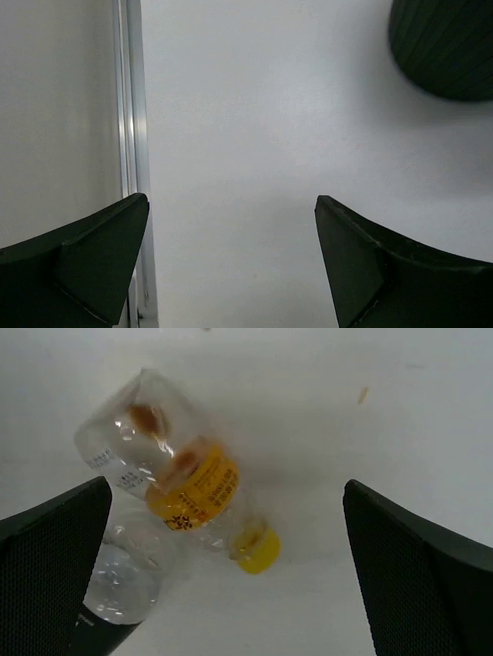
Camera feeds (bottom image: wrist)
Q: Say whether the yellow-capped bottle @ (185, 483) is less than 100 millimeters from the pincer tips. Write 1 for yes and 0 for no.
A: 1
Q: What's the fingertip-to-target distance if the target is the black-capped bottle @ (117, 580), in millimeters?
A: Roughly 132 millimeters.
